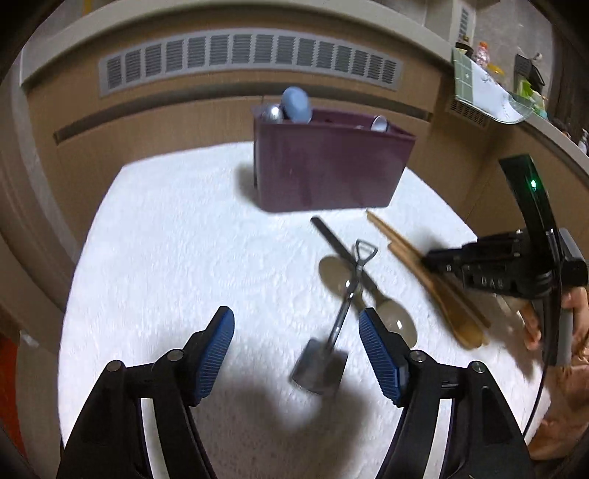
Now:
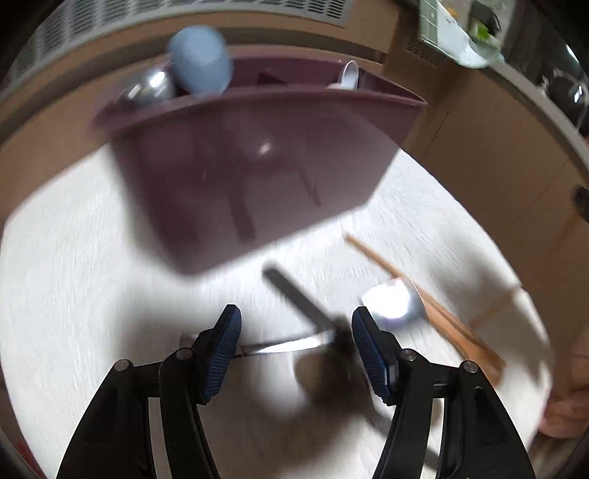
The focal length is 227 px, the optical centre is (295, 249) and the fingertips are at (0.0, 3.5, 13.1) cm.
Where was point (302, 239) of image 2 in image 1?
[339, 211]
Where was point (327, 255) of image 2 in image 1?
[350, 221]
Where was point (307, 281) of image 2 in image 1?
[335, 228]
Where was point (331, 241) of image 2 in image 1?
[356, 216]
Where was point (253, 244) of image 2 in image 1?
[309, 207]
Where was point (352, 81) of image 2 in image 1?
[382, 127]
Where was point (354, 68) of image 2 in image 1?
[382, 120]
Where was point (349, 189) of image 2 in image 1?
[372, 189]
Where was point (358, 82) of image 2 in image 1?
[386, 128]
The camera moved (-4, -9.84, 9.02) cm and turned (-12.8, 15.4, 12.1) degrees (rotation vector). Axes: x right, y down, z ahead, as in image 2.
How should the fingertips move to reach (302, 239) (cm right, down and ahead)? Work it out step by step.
In image 1: (339, 211)
Lens distortion: small
Corrected for the turn = (339, 211) rotated by (12.8, -15.4, -12.1) degrees = (263, 154)
Parallax in y = 154 - 239 = -85 px
Pixels from centre = 154 - 249 = -95 px
Depth = (focal length * move down - pixels from centre * move ahead) / parallax = (227 * (-9.84) - (-95) * 9.02) / (-85) = (-2233.68 - (-856.9)) / (-85) = -1376.78 / (-85) = 16.2 cm
Right of the camera = (x - centre x) * depth / focal length = (302 - 295) * 16.2 / 227 = 0.5 cm
Down from the camera = (y - centre y) * depth / focal length = (239 - 249) * 16.2 / 227 = -0.7 cm
Offset = (right, down, depth) - fingertips = (0.5, -0.7, 16.2) - (0.0, 3.5, 13.1) = (0.5, -4.2, 3.1) cm
Between the fingers? no
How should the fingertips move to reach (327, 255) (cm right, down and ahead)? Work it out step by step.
In image 1: (350, 221)
Lens distortion: small
Corrected for the turn = (350, 221) rotated by (12.8, -15.4, -12.1) degrees = (277, 164)
Parallax in y = 164 - 255 = -91 px
Pixels from centre = 164 - 249 = -85 px
Depth = (focal length * move down - pixels from centre * move ahead) / parallax = (227 * (-9.84) - (-85) * 9.02) / (-91) = (-2233.68 - (-766.7)) / (-91) = -1466.98 / (-91) = 16.1 cm
Right of the camera = (x - centre x) * depth / focal length = (327 - 295) * 16.1 / 227 = 2.3 cm
Down from the camera = (y - centre y) * depth / focal length = (255 - 249) * 16.1 / 227 = 0.4 cm
Offset = (right, down, depth) - fingertips = (2.3, 0.4, 16.1) - (0.0, 3.5, 13.1) = (2.3, -3.1, 3.0) cm
Between the fingers? no
